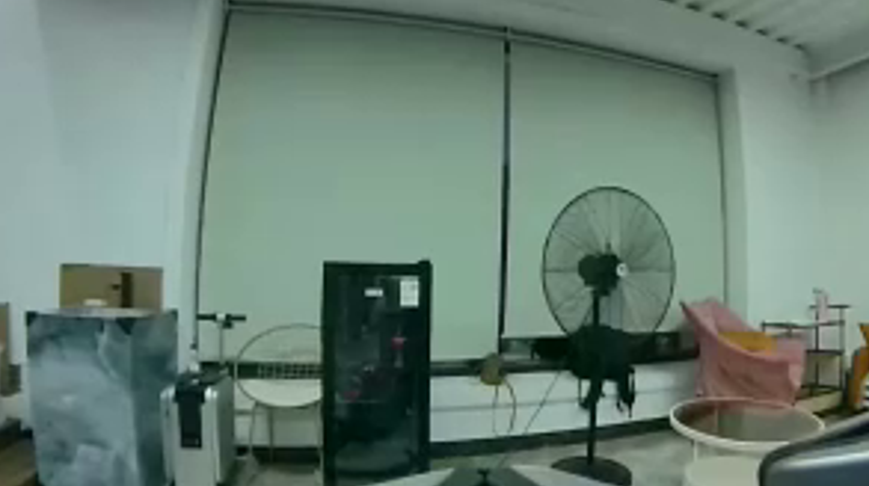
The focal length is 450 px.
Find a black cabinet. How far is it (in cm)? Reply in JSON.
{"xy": [378, 371], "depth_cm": 154.4}
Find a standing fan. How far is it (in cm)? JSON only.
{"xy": [606, 283], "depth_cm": 209.3}
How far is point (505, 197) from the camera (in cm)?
279.3
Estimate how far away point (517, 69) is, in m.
2.857
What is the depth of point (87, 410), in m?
1.418
